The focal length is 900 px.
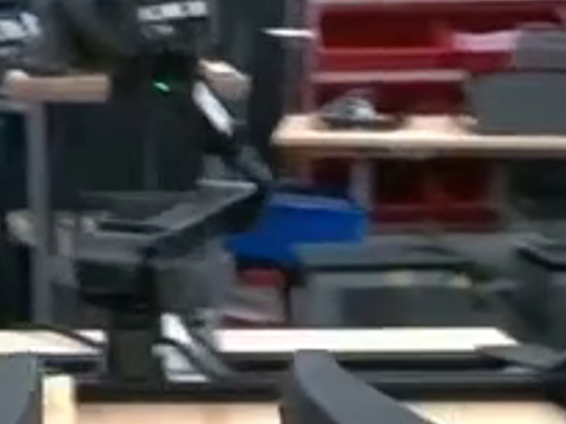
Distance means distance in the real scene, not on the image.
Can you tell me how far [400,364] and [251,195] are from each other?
0.245m

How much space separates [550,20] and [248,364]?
372.4cm

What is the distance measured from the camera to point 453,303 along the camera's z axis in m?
2.589

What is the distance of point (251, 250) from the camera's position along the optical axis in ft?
10.181

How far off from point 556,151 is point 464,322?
32.76 inches

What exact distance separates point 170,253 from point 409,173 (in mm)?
3168

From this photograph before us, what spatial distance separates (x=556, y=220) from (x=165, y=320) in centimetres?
310.6

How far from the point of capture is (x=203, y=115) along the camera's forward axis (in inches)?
34.37

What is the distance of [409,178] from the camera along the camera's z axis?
12.869ft

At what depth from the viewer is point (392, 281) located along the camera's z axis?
2543 mm

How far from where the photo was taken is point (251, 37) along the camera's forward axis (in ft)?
13.747

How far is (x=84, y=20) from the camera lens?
0.616 m

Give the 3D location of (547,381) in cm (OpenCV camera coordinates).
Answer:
(22.1, 14.7, 84.0)

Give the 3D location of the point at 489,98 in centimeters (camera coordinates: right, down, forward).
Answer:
(67.9, -38.9, 331.9)

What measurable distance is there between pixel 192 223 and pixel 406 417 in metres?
0.795

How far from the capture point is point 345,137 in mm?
3314

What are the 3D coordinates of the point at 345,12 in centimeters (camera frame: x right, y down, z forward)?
(24.1, -85.8, 401.8)

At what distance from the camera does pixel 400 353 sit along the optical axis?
896 millimetres
